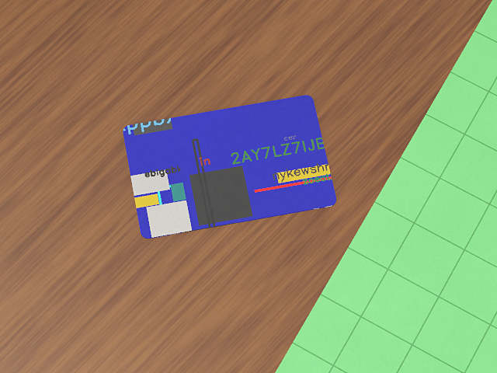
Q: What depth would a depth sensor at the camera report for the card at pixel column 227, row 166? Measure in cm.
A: 60.1 centimetres
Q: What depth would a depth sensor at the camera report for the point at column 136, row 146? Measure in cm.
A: 60.4 centimetres
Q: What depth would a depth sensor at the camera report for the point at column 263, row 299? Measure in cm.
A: 58.0 centimetres
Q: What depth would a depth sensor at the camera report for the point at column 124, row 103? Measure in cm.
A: 61.3 centimetres
